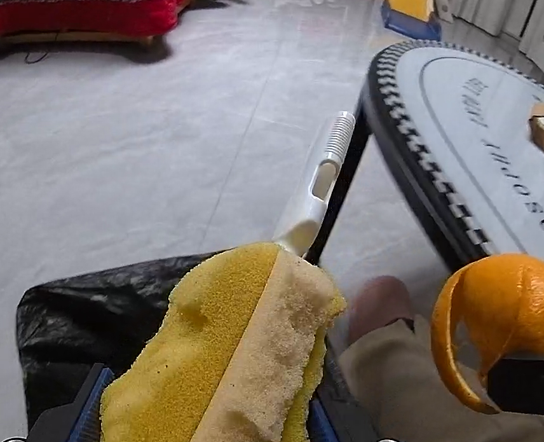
1. Could you check which is nearer to the camera, pixel (222, 280) or pixel (4, 217)?
pixel (222, 280)
2. If you measured straight from pixel (374, 0) to pixel (491, 204) with a ruler, what would you get? Answer in mm.
2991
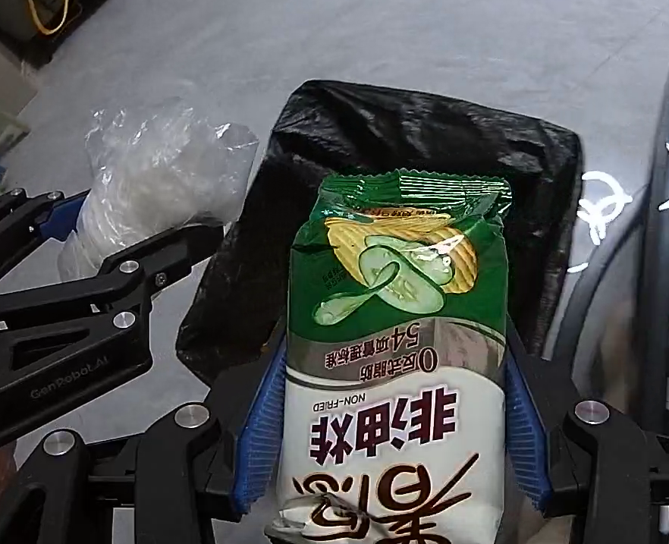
3. Could you check which is nearer to the camera, pixel (486, 485) or pixel (397, 146)?
pixel (486, 485)
4. If you measured straight from pixel (397, 146) to pixel (298, 511) with a ruler, what would you get? Answer in mm.
415
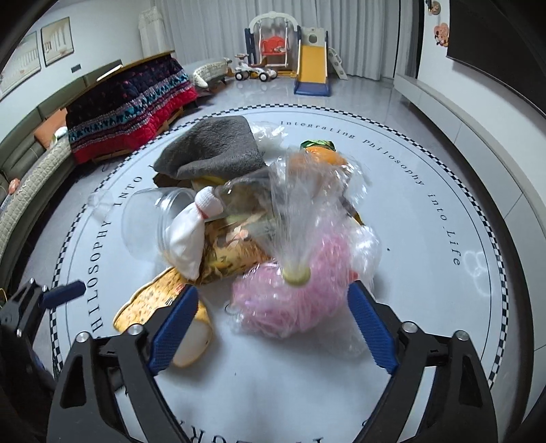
5. Could you check which is nearer to the camera, pixel (339, 77) or pixel (287, 409)?
pixel (287, 409)
6. If you measured straight from pixel (266, 99) to pixel (277, 63) with a ruler, what would you get? Answer in mm.
1279
